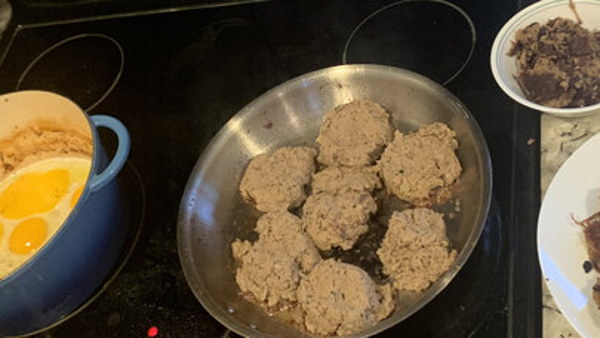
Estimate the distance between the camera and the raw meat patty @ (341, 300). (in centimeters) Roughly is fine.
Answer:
76 cm
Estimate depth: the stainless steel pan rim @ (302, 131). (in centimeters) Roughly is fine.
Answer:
93 cm
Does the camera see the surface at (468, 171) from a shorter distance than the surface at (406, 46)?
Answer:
yes
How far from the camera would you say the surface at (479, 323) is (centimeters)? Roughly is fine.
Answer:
77 cm
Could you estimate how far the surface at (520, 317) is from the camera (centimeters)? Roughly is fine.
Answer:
75 cm
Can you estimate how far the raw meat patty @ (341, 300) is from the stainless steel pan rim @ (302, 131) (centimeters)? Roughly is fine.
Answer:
23 cm
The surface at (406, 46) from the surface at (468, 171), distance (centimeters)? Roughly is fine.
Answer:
20 cm
